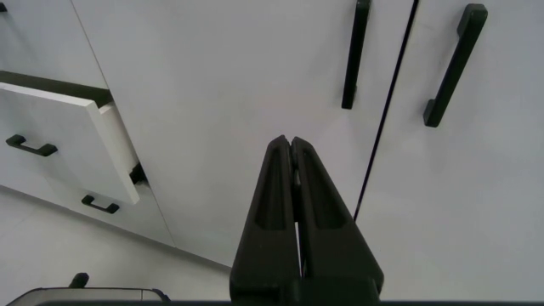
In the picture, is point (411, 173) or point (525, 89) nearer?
point (525, 89)

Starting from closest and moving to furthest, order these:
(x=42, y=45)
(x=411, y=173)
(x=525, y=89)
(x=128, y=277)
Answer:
(x=525, y=89), (x=411, y=173), (x=42, y=45), (x=128, y=277)

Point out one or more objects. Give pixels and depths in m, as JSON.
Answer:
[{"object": "cabinet fronts", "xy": [254, 76], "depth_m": 0.296}]

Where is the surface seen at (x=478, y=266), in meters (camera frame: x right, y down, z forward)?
(0.239, 0.129, 0.327)

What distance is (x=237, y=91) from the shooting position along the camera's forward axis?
12.54 inches

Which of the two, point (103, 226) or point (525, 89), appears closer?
point (525, 89)

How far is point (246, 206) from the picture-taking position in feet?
1.499

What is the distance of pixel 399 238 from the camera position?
34.8cm

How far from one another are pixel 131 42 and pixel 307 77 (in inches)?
8.92

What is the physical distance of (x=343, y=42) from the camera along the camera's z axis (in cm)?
23.2

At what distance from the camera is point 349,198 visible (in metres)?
0.340

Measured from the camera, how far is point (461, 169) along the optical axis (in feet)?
0.856

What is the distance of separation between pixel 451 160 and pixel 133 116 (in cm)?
42.0

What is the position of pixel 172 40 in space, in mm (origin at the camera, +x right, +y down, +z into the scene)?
(-115, -131, 313)

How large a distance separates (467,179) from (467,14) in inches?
6.17

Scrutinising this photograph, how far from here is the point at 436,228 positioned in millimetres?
316

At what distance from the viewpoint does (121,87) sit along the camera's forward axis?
0.391 metres

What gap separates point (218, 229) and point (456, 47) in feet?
1.548
